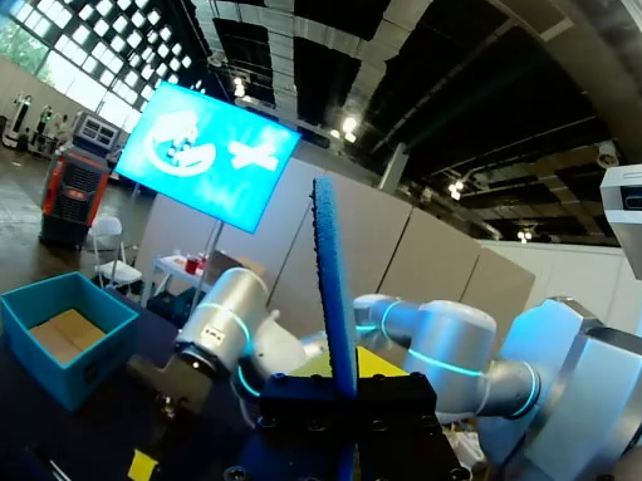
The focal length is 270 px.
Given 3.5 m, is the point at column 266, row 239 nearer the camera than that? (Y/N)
Y

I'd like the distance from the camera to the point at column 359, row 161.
7.45 m

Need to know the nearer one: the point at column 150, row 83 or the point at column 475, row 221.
the point at column 150, row 83

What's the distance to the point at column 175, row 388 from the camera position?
0.24 m

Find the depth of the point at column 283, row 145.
1.47 m

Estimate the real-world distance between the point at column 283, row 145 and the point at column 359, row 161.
6.37 m

